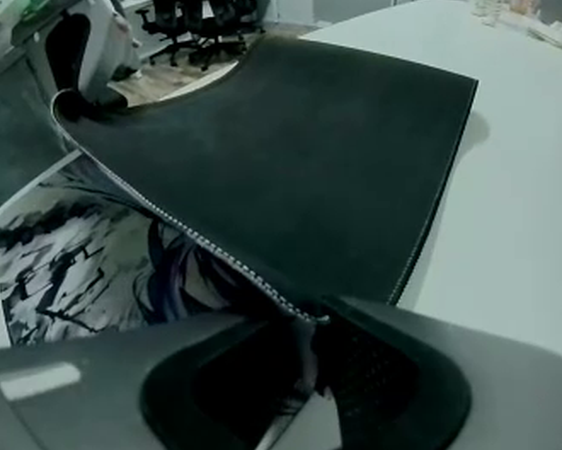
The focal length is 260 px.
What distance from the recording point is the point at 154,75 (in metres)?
2.280

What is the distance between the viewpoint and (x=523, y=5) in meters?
0.660

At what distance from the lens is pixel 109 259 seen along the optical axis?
15.8 cm

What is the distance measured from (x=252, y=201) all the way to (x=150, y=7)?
3.169m

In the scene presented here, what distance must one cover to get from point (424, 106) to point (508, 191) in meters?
0.109

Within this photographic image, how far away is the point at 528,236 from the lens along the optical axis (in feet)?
0.420

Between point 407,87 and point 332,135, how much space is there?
107 mm

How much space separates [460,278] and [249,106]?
0.221 metres

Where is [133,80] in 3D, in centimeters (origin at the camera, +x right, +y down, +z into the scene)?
(-160.6, -142.8, 228.8)

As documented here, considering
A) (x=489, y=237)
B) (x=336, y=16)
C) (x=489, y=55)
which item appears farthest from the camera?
(x=336, y=16)

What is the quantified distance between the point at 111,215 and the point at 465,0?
64.70 inches

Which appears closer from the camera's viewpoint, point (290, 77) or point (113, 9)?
point (113, 9)

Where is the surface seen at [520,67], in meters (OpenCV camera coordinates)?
(0.437, -0.271, 0.290)

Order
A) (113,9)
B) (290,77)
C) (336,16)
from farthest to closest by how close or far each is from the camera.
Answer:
(336,16) > (290,77) > (113,9)

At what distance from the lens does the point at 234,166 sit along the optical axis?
188 mm

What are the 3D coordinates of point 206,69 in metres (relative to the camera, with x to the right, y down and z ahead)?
(-0.777, -1.496, 2.218)

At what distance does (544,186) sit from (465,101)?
0.386 feet

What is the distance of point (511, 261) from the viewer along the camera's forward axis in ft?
0.403

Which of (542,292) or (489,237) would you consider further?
(489,237)

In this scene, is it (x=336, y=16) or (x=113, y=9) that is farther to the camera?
(x=336, y=16)

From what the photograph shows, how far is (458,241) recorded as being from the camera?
5.51 inches

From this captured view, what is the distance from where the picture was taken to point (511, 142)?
0.180m

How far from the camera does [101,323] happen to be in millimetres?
141
